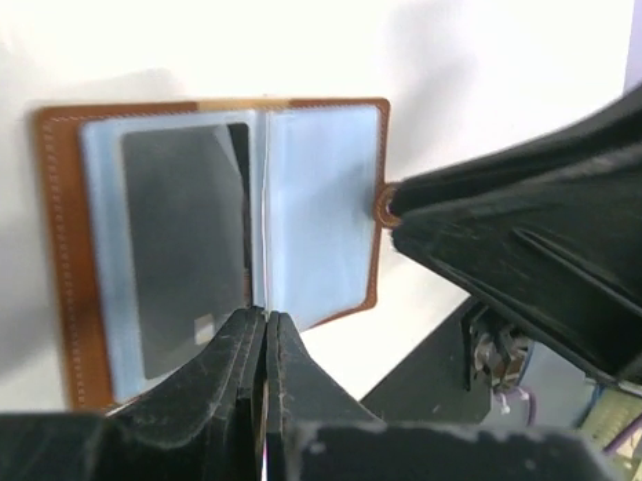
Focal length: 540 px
From where the camera stands, is the spot at (232,331) or the spot at (291,54) closer? Answer: the spot at (232,331)
At what distance from the camera does the spot at (207,166) appear (millimeters)? A rough figure will do. Write numbers in words. Answer: one hundred ninety-two millimetres
Depth estimate for the spot at (57,331), please. Use millimeters. A rough figure will do. Write numbers in words. Answer: one hundred sixty-five millimetres
Is the spot at (416,254) set back farther from the camera than the spot at (230,327)? Answer: yep
From this vantage point, how far off is the spot at (226,219) (millimeters)? A rough figure will do. Write numbers in words. Answer: two hundred three millimetres
need distance the spot at (291,54) to the spot at (416,254)
Use millimeters. A rough figure will do. Write numbers in words. Answer: ninety-nine millimetres
I want to know how far the spot at (232,331) is from the spot at (57,331). Use millimeters. A rough figure will do. Write numbers in words. Answer: seventy-nine millimetres
